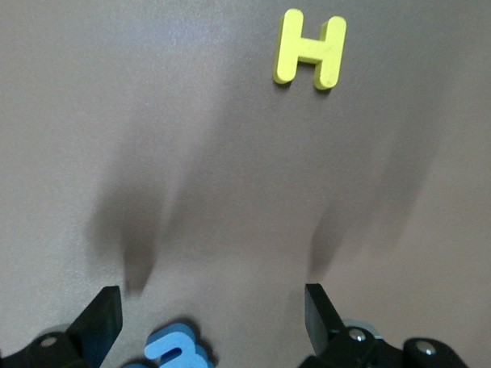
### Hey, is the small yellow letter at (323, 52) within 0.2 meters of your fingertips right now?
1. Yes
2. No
1.

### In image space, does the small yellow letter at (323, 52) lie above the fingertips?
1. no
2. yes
2.

